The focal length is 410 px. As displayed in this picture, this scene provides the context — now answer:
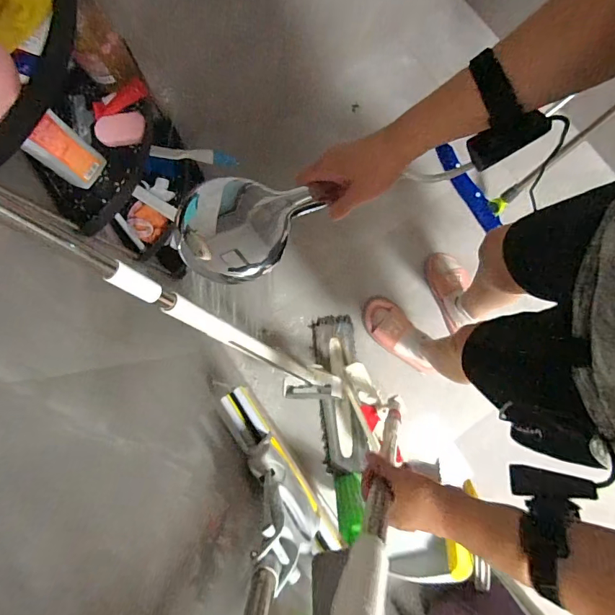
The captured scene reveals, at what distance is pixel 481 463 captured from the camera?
4.122 feet

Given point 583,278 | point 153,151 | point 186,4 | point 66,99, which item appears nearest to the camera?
point 583,278

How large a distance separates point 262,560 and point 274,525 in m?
0.048

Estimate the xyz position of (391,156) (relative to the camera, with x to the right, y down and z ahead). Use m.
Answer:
(0.085, -0.156, 0.418)

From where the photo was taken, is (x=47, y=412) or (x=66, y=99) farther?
(x=66, y=99)

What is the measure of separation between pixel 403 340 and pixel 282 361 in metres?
0.510

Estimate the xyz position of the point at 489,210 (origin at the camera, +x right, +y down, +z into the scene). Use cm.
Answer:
(56.6, -30.4, 129.7)

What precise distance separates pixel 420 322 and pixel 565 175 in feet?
2.035

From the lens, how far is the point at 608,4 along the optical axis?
298mm

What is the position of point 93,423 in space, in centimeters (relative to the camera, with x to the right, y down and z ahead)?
(-20.9, 11.2, 39.2)

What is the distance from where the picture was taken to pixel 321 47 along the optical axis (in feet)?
4.419

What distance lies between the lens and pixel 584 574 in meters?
0.351

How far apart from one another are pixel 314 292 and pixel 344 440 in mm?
459

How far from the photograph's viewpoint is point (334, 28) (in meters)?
1.306

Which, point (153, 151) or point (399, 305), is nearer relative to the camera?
point (153, 151)

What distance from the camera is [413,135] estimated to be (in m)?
0.403

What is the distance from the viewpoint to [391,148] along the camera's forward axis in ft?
1.361

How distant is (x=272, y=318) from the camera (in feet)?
4.205

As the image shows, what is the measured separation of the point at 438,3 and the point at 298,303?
1.118 meters

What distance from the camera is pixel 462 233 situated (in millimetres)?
1355

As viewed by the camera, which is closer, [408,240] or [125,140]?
[125,140]

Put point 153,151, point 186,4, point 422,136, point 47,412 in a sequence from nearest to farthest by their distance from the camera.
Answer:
point 47,412 < point 422,136 < point 153,151 < point 186,4

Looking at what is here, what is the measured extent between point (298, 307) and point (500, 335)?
27.80 inches
